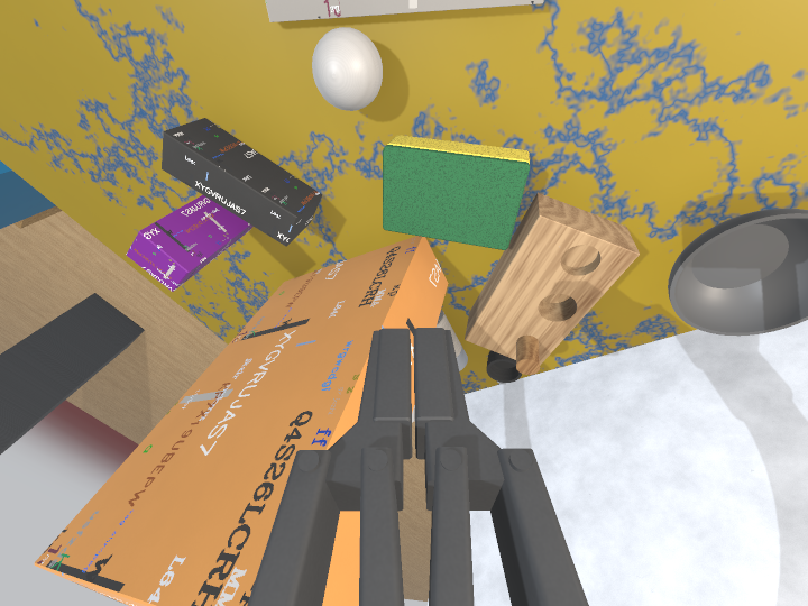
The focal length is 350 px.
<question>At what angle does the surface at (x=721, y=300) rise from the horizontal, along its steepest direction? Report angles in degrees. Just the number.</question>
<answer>43</answer>
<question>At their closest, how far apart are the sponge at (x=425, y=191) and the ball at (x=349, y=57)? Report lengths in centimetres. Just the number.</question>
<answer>2.6</answer>
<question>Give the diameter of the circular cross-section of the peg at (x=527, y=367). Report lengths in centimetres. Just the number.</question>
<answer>1.8</answer>
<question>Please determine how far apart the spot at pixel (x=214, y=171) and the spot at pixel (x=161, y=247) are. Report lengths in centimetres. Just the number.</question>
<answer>6.7</answer>
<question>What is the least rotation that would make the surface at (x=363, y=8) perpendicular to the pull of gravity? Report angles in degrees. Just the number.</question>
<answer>0</answer>
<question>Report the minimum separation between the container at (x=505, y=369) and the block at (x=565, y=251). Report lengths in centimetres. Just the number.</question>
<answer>2.1</answer>
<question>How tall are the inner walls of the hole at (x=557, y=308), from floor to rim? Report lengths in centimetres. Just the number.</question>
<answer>2.3</answer>
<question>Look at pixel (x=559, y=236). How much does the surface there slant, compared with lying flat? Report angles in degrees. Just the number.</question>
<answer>0</answer>
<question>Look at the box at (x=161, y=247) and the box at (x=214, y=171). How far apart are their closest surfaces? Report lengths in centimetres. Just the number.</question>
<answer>0.6</answer>
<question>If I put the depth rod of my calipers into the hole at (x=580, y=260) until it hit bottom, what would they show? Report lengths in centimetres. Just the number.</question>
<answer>1.0</answer>
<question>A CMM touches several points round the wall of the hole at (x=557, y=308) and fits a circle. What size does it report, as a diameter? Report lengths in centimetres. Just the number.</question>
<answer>2.7</answer>
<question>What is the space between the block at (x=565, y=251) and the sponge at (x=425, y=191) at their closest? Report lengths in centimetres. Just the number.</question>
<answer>0.5</answer>
